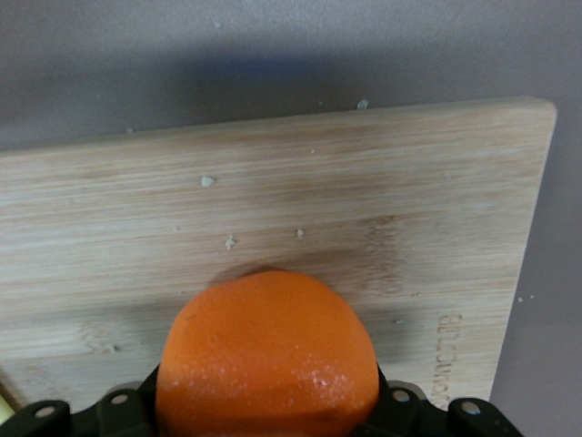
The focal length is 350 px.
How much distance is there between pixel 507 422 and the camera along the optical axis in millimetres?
95

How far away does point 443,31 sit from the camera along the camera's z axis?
112 mm

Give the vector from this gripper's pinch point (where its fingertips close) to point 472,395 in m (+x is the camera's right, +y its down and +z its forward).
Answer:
(0.099, 0.024, 0.009)

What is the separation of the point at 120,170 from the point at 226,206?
3.7cm

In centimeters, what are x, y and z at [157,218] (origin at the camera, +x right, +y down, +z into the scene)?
(-4.9, -0.1, 12.6)

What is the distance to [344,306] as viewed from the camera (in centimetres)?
12.4

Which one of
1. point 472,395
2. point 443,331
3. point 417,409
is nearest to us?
point 417,409

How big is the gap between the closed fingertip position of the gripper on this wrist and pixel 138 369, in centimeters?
6.1

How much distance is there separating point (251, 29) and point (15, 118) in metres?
0.088

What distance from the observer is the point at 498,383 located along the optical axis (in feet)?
0.615

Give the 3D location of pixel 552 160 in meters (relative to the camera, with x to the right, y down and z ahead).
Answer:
(0.098, -0.023, 0.132)

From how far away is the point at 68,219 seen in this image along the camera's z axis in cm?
12.6

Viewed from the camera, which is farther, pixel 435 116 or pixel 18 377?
pixel 18 377

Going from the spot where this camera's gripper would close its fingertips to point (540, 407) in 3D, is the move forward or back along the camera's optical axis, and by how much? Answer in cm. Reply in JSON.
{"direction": "forward", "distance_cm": 3.3}

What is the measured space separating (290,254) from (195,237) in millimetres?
36

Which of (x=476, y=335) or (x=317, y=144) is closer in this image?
(x=317, y=144)

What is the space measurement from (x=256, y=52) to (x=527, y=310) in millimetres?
164

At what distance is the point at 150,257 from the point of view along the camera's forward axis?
0.436 ft

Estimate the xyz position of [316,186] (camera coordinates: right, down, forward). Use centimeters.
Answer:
(0.8, -1.2, 12.0)

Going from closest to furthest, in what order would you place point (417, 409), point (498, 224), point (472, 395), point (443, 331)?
point (417, 409)
point (498, 224)
point (443, 331)
point (472, 395)

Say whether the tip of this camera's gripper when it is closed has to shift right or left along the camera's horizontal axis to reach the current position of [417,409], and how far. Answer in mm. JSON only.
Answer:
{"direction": "right", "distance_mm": 47}

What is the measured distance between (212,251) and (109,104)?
0.204ft

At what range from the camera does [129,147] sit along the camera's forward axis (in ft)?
0.375

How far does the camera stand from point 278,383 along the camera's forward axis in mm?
97

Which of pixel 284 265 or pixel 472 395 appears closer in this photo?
pixel 284 265

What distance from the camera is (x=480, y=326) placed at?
0.152 m

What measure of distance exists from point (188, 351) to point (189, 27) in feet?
0.327
